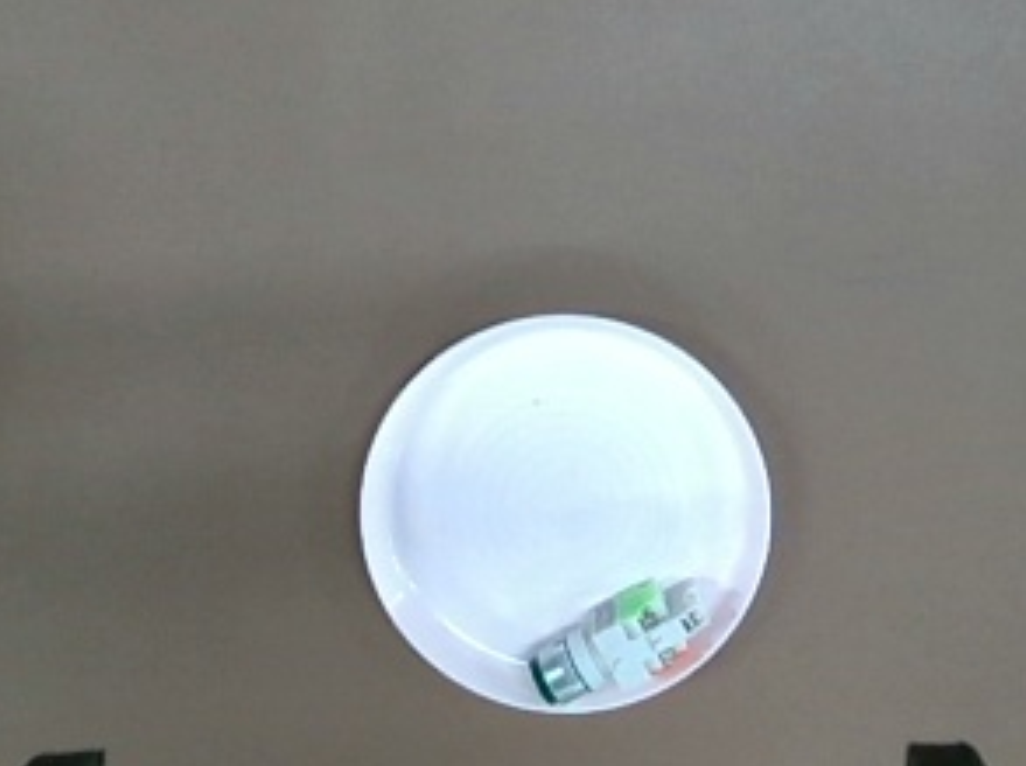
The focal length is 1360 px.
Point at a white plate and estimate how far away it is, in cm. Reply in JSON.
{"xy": [562, 459], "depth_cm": 62.1}
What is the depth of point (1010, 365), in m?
0.615
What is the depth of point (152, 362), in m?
0.622
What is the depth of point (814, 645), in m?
0.633
